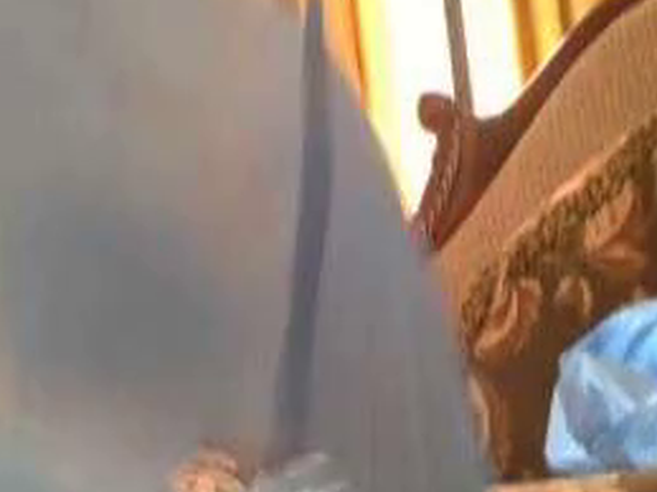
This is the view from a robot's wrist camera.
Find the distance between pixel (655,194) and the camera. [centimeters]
132.1 cm
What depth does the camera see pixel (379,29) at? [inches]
90.4 in
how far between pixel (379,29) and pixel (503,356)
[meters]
1.191 m
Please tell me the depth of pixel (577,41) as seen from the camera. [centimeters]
170.6 cm
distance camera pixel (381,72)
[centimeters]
227.0 cm
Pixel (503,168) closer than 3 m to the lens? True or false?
True
